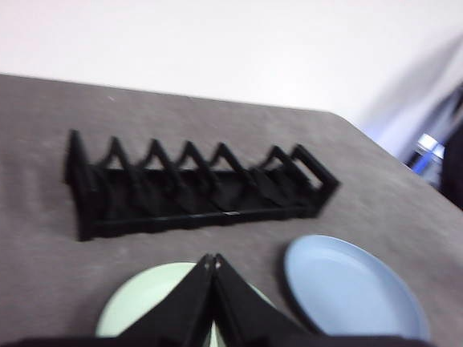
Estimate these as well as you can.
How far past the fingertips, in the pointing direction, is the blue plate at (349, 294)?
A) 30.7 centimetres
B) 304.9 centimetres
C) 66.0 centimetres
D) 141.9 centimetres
A)
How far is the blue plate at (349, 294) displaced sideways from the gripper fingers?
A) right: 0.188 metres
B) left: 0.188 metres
A)
